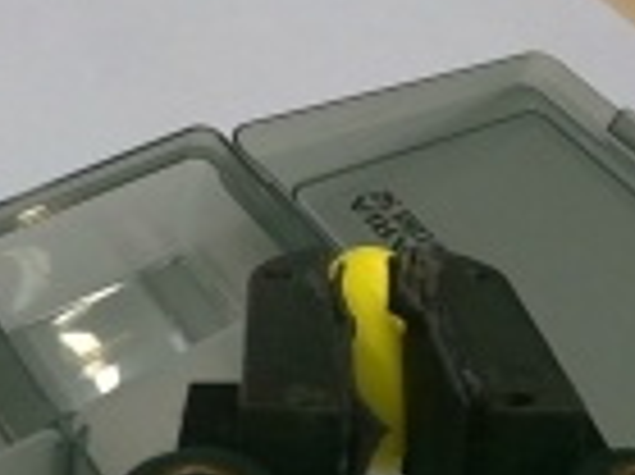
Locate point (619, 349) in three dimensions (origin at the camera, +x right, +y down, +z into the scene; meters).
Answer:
(0.076, 0.029, 0.253)

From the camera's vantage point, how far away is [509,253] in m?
0.264

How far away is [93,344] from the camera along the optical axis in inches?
8.75

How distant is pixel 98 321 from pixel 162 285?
0.019 m

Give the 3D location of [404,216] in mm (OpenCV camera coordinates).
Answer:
(21, -5, 249)

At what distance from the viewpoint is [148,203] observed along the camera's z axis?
220 millimetres

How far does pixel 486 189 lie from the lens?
27.5 cm

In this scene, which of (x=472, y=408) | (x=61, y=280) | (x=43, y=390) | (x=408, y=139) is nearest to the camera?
(x=472, y=408)

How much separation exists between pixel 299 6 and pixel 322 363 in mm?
256

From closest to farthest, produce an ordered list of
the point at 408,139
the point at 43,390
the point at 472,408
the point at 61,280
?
the point at 472,408
the point at 43,390
the point at 61,280
the point at 408,139

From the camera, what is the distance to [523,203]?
277mm

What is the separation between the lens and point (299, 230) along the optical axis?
0.687 ft

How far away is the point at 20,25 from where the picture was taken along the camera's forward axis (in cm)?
28.9

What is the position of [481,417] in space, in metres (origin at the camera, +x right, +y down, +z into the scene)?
(0.013, 0.014, 0.076)

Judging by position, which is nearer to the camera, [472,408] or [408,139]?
[472,408]

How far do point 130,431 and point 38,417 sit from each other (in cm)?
1.7

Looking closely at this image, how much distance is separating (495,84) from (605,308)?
3.06 inches

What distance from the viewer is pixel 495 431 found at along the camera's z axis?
76 millimetres

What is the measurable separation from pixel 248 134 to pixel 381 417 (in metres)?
0.151

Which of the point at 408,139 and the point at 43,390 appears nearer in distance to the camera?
the point at 43,390

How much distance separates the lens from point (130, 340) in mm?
225

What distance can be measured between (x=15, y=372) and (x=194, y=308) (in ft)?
0.223
